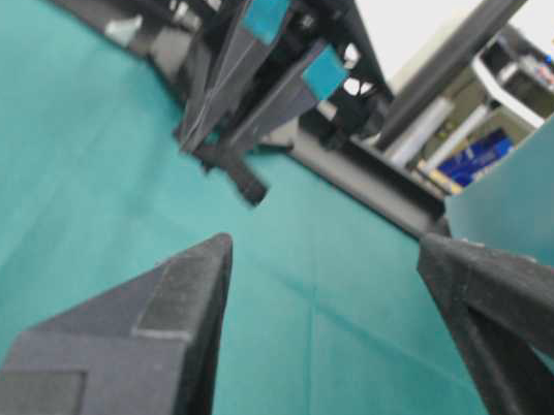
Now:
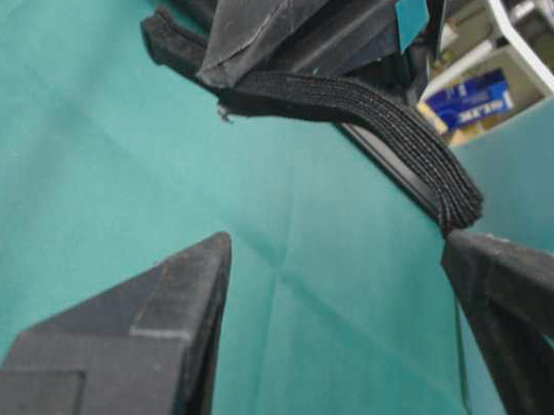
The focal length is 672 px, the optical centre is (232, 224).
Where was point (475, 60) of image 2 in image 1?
[475, 124]
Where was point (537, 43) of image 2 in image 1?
[529, 100]
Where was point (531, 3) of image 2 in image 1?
[514, 65]
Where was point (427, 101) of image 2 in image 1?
[438, 168]
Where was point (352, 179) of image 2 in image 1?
[365, 231]
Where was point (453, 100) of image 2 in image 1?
[463, 164]
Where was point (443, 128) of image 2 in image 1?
[458, 190]
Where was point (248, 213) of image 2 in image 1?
[282, 264]
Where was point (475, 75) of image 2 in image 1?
[479, 138]
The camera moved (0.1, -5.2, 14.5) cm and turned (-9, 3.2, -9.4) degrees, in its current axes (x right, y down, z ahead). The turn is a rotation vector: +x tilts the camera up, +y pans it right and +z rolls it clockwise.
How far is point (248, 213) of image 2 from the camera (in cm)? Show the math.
Same point in image 1: (282, 264)
Lens distortion: small
Corrected for the turn = (282, 264) rotated by (9, -3.2, 9.4) degrees = (246, 163)
Parallax in y = 163 - 213 = -50 px
Pixels from centre = 163 - 224 = -61 px
Depth = (focal length * move down - pixels from centre * move ahead) / parallax = (672 * (-5.2) - (-61) * 14.5) / (-50) = (-3494.4 - (-884.5)) / (-50) = -2609.9 / (-50) = 52.2 cm
